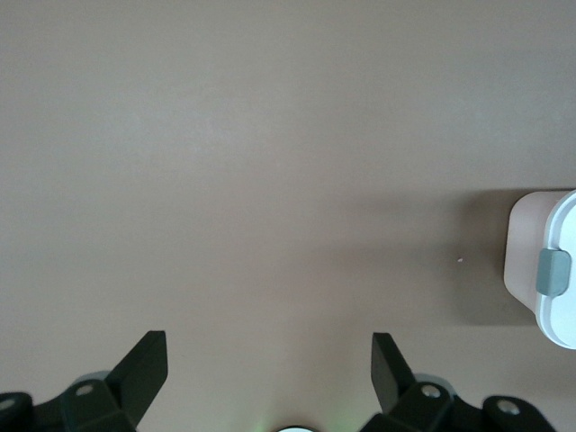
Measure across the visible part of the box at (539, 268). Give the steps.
Real span ≈ 21.2 cm
Edge pixels: (539, 192), (539, 327)
Span in the image = 327 − 192 = 135 px
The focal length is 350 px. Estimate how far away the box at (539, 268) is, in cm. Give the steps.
Depth = focal length × real span ÷ span in the image = 350 × 21.2 ÷ 135 = 55.0 cm
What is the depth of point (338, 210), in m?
0.63
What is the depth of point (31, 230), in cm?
64.5
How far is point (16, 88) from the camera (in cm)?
60.0
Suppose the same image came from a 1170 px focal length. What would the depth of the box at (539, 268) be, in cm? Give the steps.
Depth = focal length × real span ÷ span in the image = 1170 × 21.2 ÷ 135 = 183.7 cm
